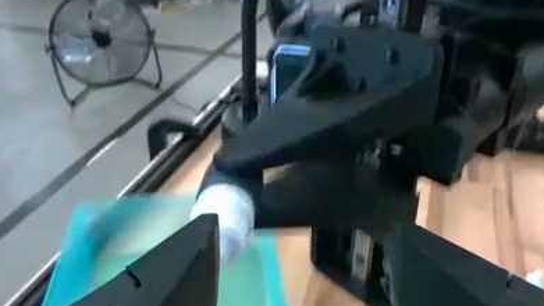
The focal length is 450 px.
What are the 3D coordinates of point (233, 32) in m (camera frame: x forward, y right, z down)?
(3.560, -0.309, -0.948)

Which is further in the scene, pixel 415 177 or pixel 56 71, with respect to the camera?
pixel 56 71

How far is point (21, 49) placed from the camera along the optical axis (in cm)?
336.0

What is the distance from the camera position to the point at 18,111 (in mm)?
2556

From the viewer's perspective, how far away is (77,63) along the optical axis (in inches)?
100.56

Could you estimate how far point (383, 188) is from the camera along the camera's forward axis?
16.8 cm

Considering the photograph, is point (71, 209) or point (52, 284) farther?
point (71, 209)

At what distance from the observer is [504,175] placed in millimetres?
580

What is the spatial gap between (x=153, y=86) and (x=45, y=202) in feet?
3.664

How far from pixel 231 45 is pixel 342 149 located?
3.388m

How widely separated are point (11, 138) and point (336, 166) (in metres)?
2.565

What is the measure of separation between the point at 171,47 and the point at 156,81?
0.525m

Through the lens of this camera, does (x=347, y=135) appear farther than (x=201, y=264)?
Yes

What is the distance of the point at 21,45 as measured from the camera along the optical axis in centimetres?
344.5

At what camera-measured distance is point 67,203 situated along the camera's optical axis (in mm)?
1885

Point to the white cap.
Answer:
(224, 205)

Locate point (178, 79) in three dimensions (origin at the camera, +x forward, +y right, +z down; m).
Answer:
(2.885, -0.598, -0.467)

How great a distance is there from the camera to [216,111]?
691 millimetres
